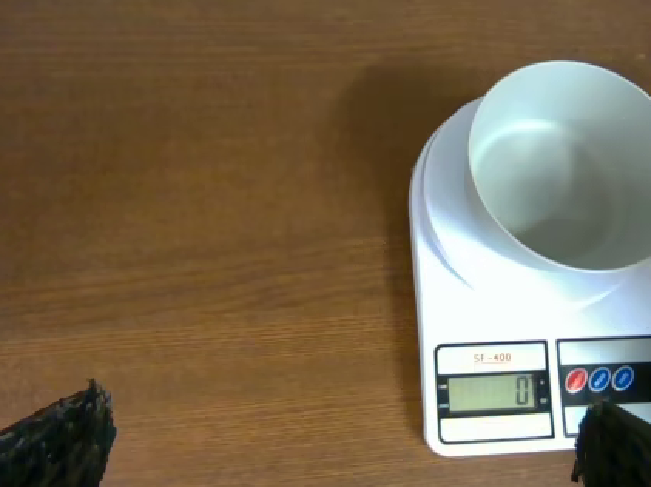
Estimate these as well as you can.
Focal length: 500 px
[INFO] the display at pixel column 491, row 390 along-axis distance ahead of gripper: 6.0 in
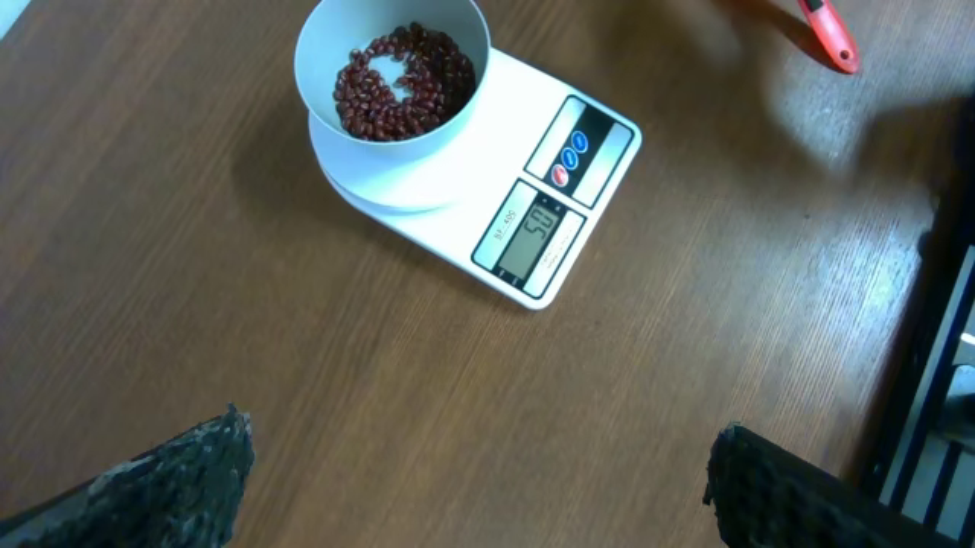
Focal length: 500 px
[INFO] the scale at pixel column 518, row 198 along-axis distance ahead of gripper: 10.2 in
